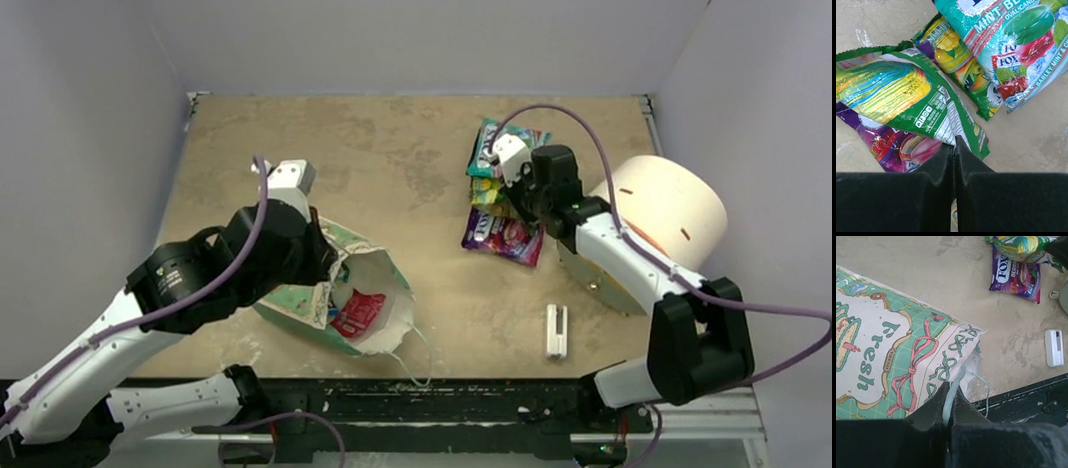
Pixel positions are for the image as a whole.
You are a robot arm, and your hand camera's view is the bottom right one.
what depth is the surface at x=960, y=309 at
[centimetres] Leave out the unit.
Answer:
45.8
Could you estimate how far the surface at x=1049, y=339 is from the camera? [centimetres] Leave out the unit.
Answer:
50.6
What is the direct line distance between the surface at x=1038, y=255 and the surface at x=960, y=309? [centimetres] Leave out the unit.
Answer:
20.9
